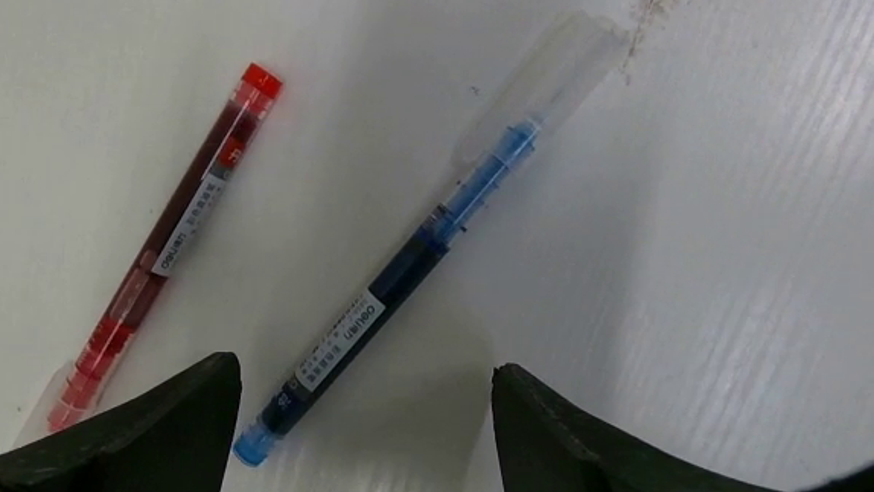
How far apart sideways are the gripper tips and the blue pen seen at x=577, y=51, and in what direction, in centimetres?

5.2 right

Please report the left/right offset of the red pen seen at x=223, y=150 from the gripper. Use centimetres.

3.5 left

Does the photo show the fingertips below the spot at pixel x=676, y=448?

no

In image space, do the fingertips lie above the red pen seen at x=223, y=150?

no

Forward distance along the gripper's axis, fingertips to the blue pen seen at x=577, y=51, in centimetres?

5.8

